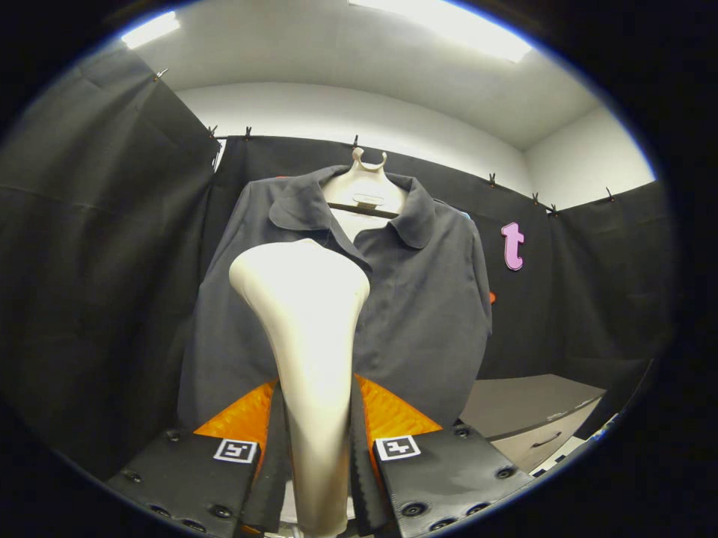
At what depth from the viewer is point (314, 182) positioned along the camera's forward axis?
35.5cm

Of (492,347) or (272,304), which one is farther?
(492,347)

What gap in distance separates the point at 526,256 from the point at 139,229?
73.98 inches

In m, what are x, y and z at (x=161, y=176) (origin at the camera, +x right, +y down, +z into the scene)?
(-0.729, -0.428, 0.647)

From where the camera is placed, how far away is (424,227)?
37.4cm

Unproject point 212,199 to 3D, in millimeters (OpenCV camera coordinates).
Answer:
(-743, -429, 1065)

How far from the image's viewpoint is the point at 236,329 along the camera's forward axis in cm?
28.2

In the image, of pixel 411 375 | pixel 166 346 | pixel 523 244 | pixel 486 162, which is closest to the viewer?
pixel 411 375

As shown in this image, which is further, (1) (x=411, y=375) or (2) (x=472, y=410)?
(2) (x=472, y=410)

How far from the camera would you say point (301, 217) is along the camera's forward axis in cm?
34.3

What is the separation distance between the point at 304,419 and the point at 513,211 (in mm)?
1639

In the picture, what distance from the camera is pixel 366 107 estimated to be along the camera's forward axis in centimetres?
190.0

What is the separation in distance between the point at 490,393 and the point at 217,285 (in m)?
0.672

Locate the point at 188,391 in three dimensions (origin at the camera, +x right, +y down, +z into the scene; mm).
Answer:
(-230, 199, 237)

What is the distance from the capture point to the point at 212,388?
0.239 m

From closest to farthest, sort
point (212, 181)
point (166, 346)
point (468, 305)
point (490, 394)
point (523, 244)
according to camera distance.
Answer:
point (468, 305), point (490, 394), point (166, 346), point (212, 181), point (523, 244)

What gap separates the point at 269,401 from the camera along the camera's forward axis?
0.327 feet

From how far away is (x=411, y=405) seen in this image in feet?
0.991

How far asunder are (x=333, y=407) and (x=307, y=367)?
2.8cm

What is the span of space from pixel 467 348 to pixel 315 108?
242.1cm

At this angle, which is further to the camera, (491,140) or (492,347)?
(491,140)

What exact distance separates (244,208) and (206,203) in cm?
95.2

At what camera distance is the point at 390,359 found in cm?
32.0
